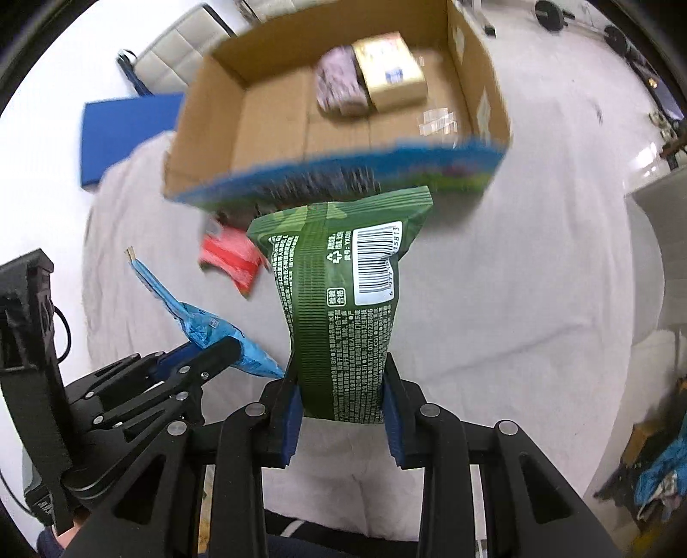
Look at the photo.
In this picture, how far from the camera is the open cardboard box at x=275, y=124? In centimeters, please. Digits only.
30.3
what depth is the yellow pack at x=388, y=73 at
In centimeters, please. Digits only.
20.6
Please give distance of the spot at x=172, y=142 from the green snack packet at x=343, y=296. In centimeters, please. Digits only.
30.8
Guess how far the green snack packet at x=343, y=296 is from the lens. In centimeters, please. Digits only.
8.8
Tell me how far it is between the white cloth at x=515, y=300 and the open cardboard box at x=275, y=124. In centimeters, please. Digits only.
36.3
